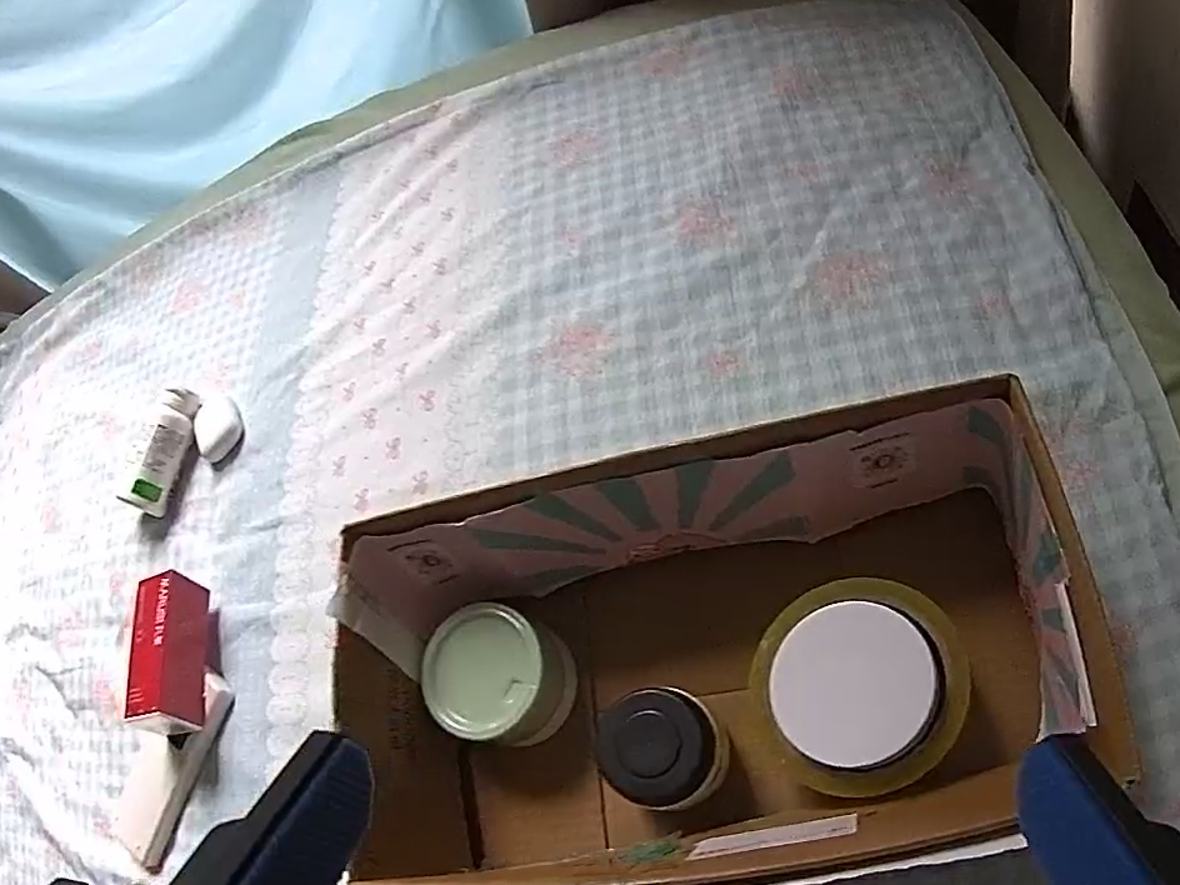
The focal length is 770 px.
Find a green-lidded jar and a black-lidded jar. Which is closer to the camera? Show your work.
Green-lidded jar: pixel (490, 658), depth: about 36.2 cm
Black-lidded jar: pixel (653, 745), depth: about 32.3 cm
Comparison: 32.3 < 36.2
Closer: black-lidded jar
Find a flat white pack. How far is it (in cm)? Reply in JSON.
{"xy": [171, 795], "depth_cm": 41.7}
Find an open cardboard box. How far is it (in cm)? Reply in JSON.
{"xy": [690, 870], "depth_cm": 25.5}
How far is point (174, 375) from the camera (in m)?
0.59
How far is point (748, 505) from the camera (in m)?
0.35
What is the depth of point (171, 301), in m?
0.64
